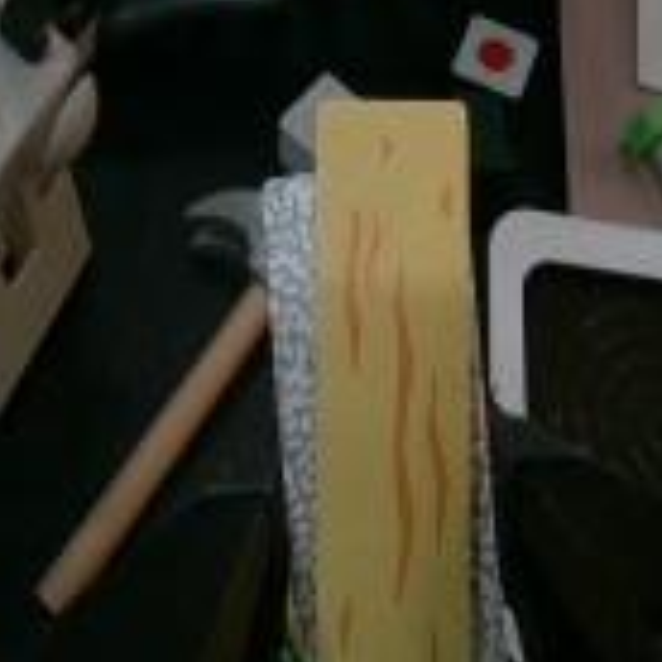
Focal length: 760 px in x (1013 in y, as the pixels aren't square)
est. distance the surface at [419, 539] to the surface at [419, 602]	6 millimetres
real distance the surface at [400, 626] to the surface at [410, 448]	17 millimetres
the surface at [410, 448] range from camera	94 millimetres
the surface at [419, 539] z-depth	93 millimetres
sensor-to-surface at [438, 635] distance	93 millimetres
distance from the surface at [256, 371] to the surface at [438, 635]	217 millimetres
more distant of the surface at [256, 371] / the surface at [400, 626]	the surface at [256, 371]
